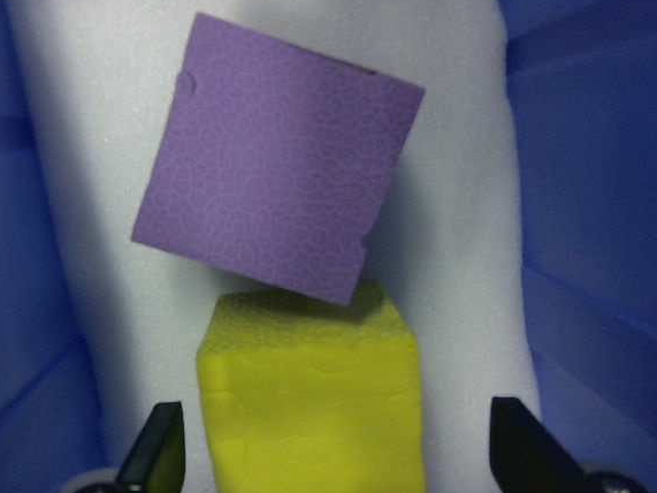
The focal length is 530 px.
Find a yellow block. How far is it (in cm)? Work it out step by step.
Pixel: (312, 409)
Edges: (200, 397), (420, 390)
Size in the image = sqrt((420 - 200)^2 + (397 - 390)^2) = 220 px
True size: about 6.2 cm
Depth = focal length * true size / size in the image = 530 * 6.2 / 220 = 14.9 cm
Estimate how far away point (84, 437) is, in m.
0.20
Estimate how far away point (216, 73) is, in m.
0.14
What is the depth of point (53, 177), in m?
0.20
